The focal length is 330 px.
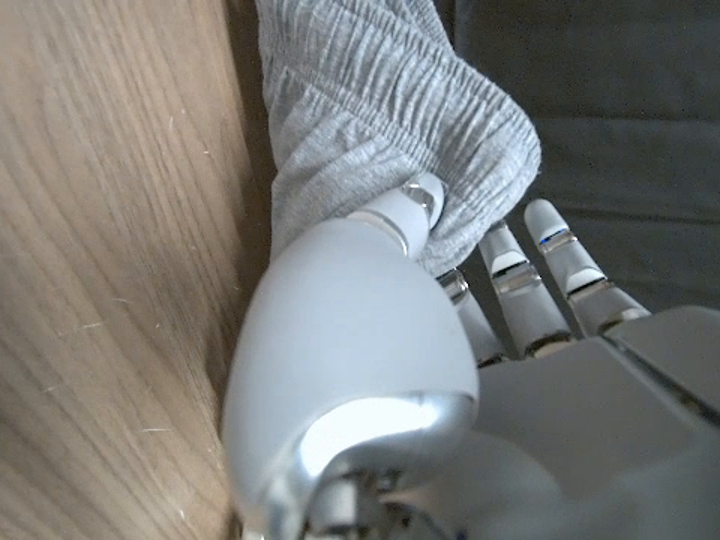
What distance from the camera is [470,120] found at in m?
0.12

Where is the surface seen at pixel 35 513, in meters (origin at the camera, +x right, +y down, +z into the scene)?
(-0.138, 0.097, 0.156)

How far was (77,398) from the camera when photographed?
0.16m

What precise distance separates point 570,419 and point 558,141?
0.44m

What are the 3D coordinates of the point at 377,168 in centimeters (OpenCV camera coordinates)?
(0.8, -3.7, 13.5)

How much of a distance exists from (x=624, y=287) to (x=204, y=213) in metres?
0.51

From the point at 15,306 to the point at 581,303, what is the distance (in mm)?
209

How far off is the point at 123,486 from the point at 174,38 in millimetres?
215

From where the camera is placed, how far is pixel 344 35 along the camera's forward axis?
0.14 m

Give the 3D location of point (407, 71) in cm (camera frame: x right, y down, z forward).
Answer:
(1.9, -7.1, 13.1)

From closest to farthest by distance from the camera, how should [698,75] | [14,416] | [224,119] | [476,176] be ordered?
[476,176], [14,416], [224,119], [698,75]

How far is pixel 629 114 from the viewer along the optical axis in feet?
1.15

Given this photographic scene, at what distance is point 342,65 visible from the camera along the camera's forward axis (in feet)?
0.47

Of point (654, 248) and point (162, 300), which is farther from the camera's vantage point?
point (654, 248)

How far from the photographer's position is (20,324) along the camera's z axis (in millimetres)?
147

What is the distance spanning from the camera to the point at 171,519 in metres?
0.21

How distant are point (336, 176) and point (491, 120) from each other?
6.3 cm

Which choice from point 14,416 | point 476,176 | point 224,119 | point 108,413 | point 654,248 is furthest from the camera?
point 654,248

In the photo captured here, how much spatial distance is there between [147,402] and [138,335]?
3.6cm

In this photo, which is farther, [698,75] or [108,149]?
[698,75]

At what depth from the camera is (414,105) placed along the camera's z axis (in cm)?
13.1

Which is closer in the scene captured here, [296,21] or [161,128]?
[296,21]

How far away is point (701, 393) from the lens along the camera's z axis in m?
0.05
